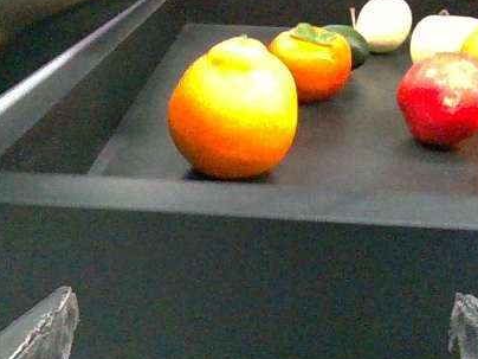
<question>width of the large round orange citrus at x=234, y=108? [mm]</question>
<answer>~88 millimetres</answer>
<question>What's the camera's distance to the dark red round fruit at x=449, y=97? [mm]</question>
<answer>~350 millimetres</answer>
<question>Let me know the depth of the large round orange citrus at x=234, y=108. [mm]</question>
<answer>~280 millimetres</answer>
